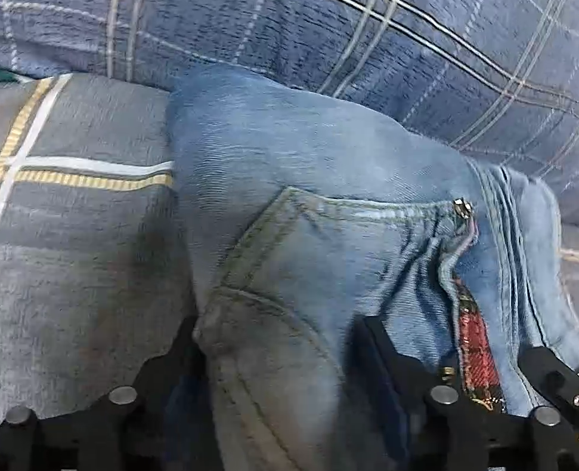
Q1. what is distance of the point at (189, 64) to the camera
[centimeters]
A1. 19.9 cm

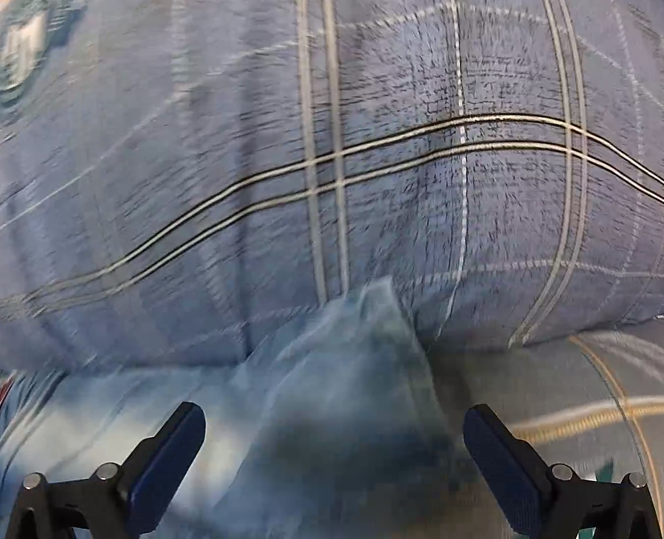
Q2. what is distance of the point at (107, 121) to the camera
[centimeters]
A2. 15.0 cm

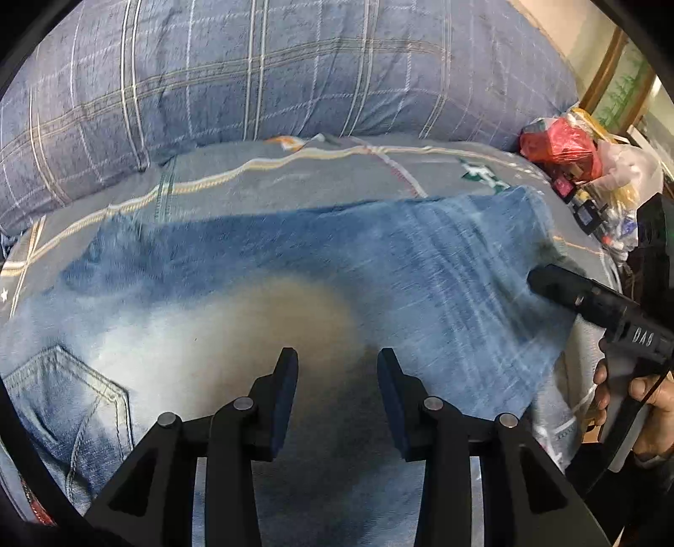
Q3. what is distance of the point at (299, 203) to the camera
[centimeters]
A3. 20.6 cm

